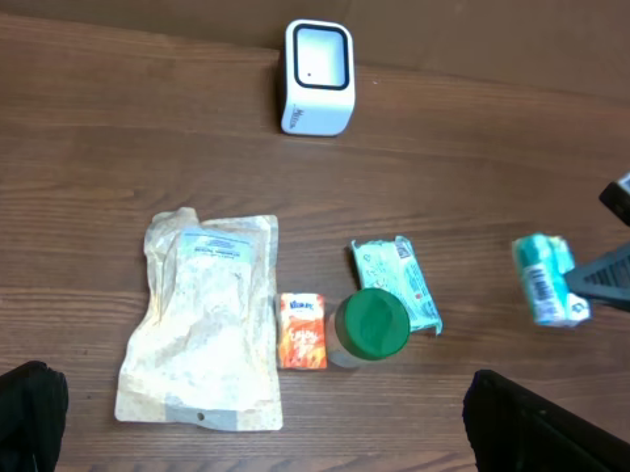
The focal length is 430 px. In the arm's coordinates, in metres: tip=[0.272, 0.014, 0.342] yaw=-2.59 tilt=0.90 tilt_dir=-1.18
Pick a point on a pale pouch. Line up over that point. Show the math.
Pale pouch: pixel (197, 371)
Spot straight below the gripper: (186, 420)
Gap right in the image ≈ 0.006 m
Gap up in the image ≈ 0.043 m
Image right, in the arm's axes = (cos(yaw), sin(yaw)) = (cos(-2.59), sin(-2.59)) = (-0.852, -0.524)
Image up, in the arm's axes = (-sin(yaw), cos(yaw)) = (0.524, -0.852)
Move = gap right * image right + gap up * image up = 0.006 * (-0.852, -0.524) + 0.043 * (0.524, -0.852) = (0.017, -0.040) m
New position = tip + move = (0.272, 0.014) + (0.017, -0.040) = (0.289, -0.026) m
Length of the move = sqrt(0.017^2 + (-0.040)^2) = 0.043 m
Lined up to begin with (within 0.02 m)? 0.043 >= 0.02, so no
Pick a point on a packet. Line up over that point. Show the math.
Packet: pixel (386, 261)
Spot straight below the gripper: (186, 420)
Gap right in the image ≈ 0.215 m
Gap up in the image ≈ 0.174 m
Image right, in the arm's axes = (cos(yaw), sin(yaw)) = (cos(-2.59), sin(-2.59)) = (-0.852, -0.524)
Image up, in the arm's axes = (-sin(yaw), cos(yaw)) = (0.524, -0.852)
Move = gap right * image right + gap up * image up = 0.215 * (-0.852, -0.524) + 0.174 * (0.524, -0.852) = (-0.092, -0.261) m
New position = tip + move = (0.272, 0.014) + (-0.092, -0.261) = (0.180, -0.247) m
Length of the move = sqrt((-0.092)^2 + (-0.261)^2) = 0.277 m
Lined up to begin with (within 0.02 m)? 0.277 >= 0.02, so no
